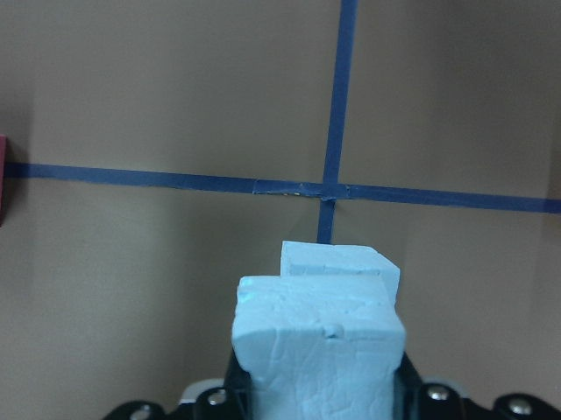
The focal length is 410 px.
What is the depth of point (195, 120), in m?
0.260
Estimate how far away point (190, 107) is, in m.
0.258
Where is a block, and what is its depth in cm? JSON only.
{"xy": [301, 257], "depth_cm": 22.8}
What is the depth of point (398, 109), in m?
0.265
